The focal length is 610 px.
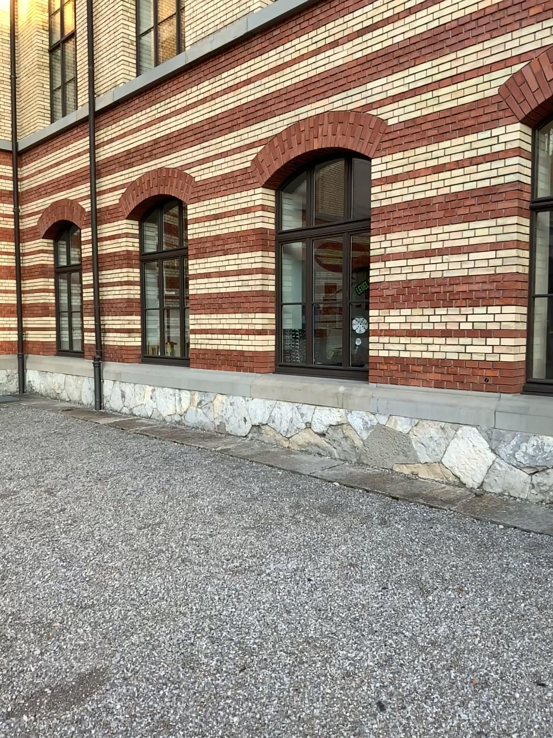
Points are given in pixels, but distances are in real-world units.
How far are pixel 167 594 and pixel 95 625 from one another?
1.56ft

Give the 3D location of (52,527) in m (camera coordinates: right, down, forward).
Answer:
(-1.65, 1.23, 4.51)

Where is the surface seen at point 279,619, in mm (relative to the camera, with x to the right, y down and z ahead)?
(21, 1362, 3215)

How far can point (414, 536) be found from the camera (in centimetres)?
443

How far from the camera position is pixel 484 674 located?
8.94 ft

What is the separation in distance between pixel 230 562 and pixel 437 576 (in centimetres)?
131

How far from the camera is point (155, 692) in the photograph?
260cm

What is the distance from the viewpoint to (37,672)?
108 inches

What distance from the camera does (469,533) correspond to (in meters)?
4.47

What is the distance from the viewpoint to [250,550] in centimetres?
417

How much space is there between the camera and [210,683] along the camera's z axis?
105 inches

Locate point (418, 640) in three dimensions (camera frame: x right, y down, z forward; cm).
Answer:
(70, 137, 300)

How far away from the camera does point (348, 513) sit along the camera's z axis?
4.95 m

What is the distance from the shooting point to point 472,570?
12.5 ft
